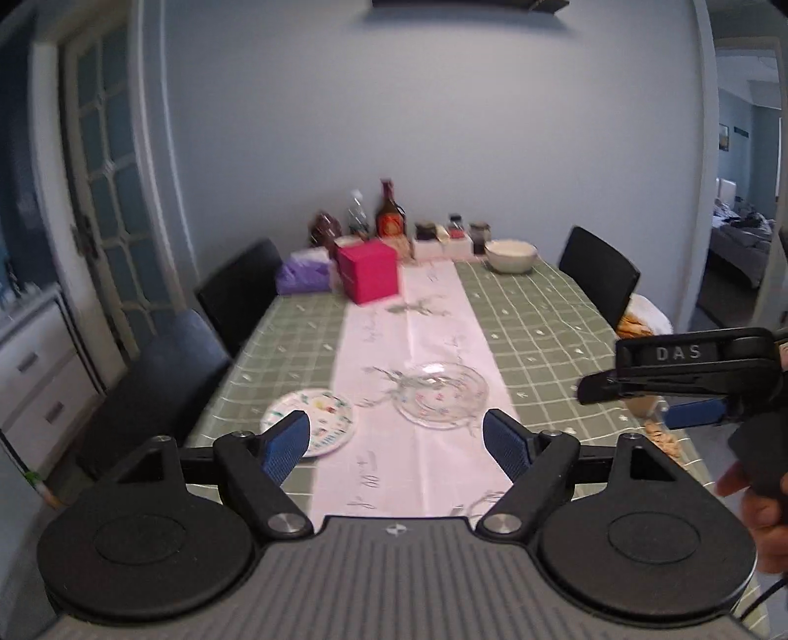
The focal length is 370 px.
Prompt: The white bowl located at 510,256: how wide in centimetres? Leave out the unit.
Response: 14.7

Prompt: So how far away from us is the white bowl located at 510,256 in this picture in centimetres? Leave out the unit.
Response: 93.7

